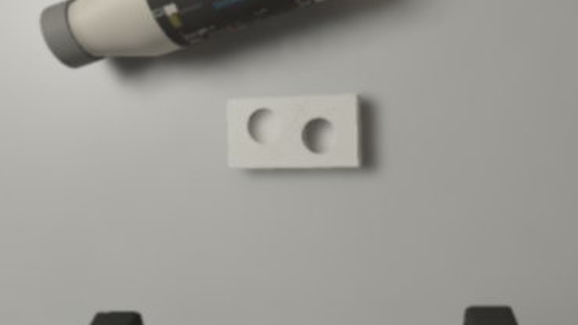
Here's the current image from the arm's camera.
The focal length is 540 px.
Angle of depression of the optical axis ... 74°
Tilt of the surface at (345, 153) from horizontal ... 0°
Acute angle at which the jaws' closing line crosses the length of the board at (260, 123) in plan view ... 0°
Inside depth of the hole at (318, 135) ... 1 cm
